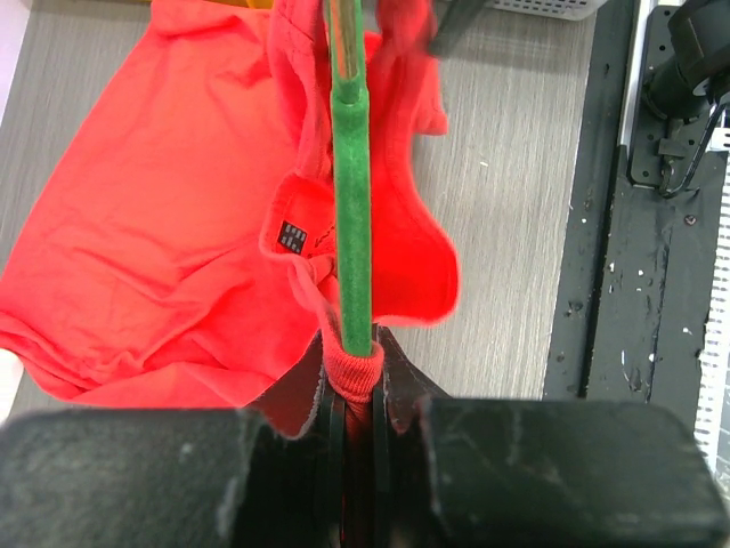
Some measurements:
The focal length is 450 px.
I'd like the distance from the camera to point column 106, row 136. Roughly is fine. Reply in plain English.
The depth is 54 centimeters.
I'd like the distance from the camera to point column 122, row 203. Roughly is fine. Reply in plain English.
The depth is 53 centimeters.
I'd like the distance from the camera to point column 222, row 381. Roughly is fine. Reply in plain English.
The depth is 49 centimeters.
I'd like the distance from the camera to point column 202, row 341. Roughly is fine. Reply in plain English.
The depth is 50 centimeters.
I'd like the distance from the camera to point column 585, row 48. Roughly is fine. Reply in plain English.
The depth is 49 centimeters.
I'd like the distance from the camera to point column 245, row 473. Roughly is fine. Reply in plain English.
The depth is 3 centimeters.
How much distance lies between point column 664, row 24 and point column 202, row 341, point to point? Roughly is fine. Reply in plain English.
It's about 61 centimeters.
